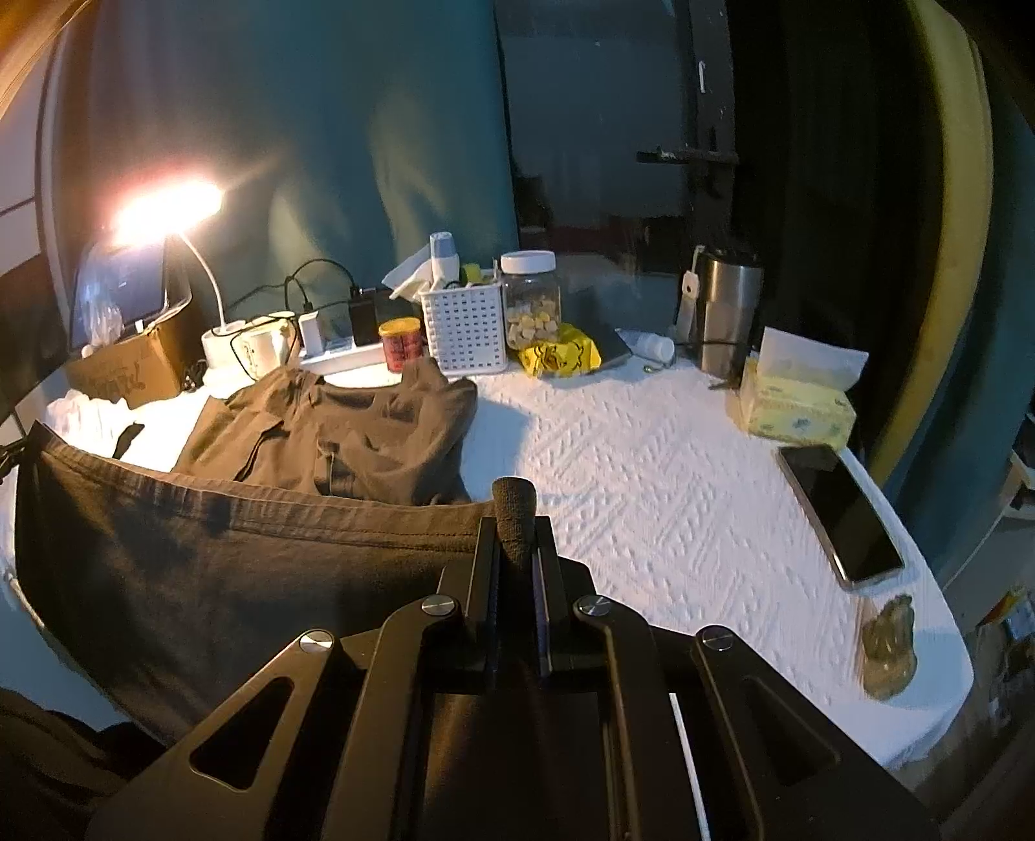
Question: If one person said the jar is left of the steel tumbler and another said the steel tumbler is left of the jar, which claim would be wrong, the first claim or the second claim?
Answer: the second claim

Question: Suppose a depth sensor read the steel tumbler as exactly as far away as the phone, and the reading for the phone was accurate. Was the reading for the steel tumbler too low or too high?
Answer: too low

Question: If the image were wrongly displayed as its mirror image, which way would one look from the jar to find the phone, left or right?
Answer: left

Question: Which is safer from a crop that removes the top part of the photo, the jar or the phone?
Answer: the phone

